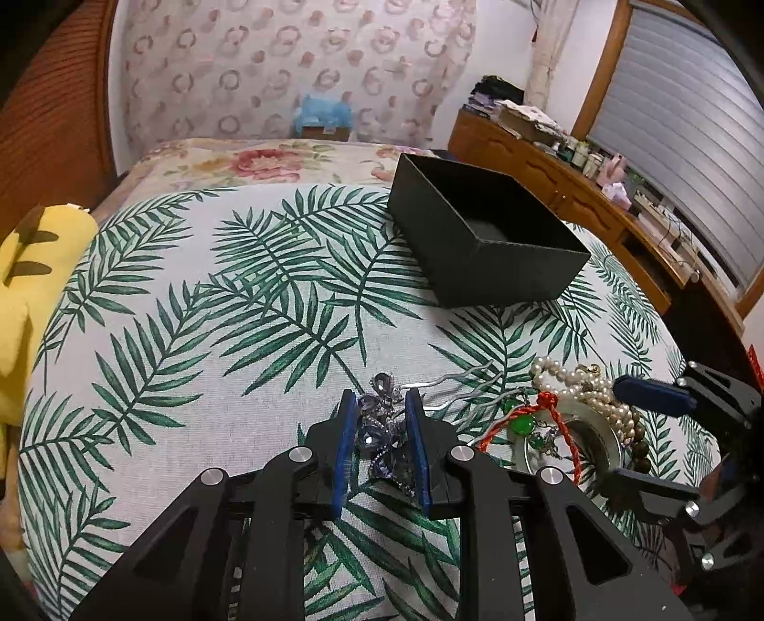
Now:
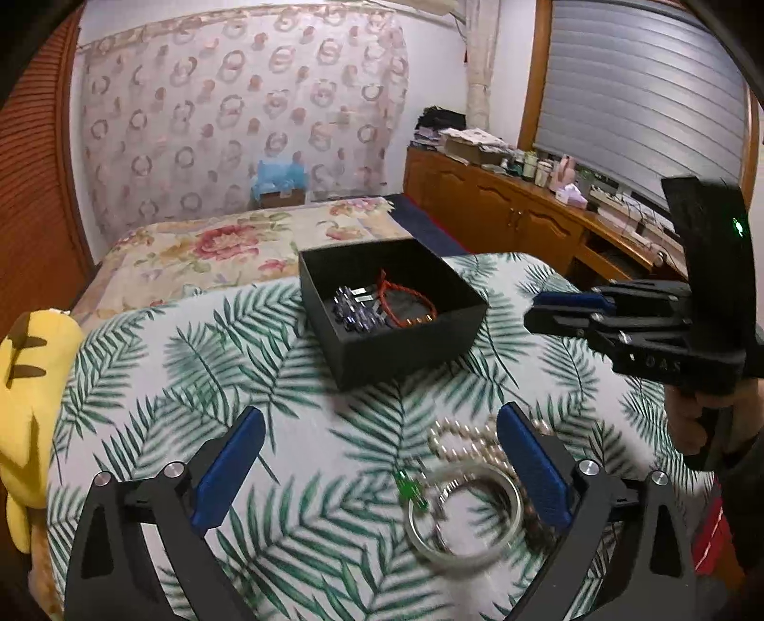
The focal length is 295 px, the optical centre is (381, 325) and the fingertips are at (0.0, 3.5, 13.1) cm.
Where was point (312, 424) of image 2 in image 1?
[410, 336]
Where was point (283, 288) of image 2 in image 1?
[366, 192]
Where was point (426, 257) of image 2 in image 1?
[523, 197]
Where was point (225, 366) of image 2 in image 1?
[297, 257]
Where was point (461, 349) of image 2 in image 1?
[555, 293]
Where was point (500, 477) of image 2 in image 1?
[603, 423]
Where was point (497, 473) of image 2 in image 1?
[601, 419]
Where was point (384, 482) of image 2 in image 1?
[491, 412]
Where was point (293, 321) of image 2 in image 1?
[379, 226]
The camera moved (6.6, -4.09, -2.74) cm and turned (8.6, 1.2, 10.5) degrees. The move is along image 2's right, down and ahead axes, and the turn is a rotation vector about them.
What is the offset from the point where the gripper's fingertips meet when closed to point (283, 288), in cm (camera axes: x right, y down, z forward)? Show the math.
Match in image 1: (366, 192)
Lens distortion: small
With the camera's turn undone = (366, 192) rotated by (-8.6, -1.2, -10.5) degrees = (342, 247)
Shift in x = 342 − 283 = 59 px
Pixels from centre = 342 − 381 = -39 px
Depth = (focal length × move right − pixels from centre × move ahead) ÷ shift = (295 × 6.6 − (-39) × (-2.74)) ÷ 59 = (1947 − 106.86) ÷ 59 = 1840.14 ÷ 59 = 31.2 cm
Right of the camera ≈ -10.9 cm
Down from the camera ≈ -4.1 cm
Offset = (right, down, depth) − fingertips = (-10.9, -4.1, 31.2) − (0.0, 3.5, 13.1) = (-10.9, -7.6, 18.1) cm
Would the fingertips close on that exact spot? no
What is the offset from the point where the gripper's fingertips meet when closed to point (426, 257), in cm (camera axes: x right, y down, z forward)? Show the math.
Match in image 1: (523, 197)
Lens distortion: too large to triangulate
Depth by eye ≈ 29.4 cm
Right of the camera ≈ 4.5 cm
Down from the camera ≈ -7.0 cm
Offset = (right, down, depth) − fingertips = (4.5, -7.0, 29.4) − (0.0, 3.5, 13.1) = (4.5, -10.5, 16.3) cm
Would the fingertips close on that exact spot? no
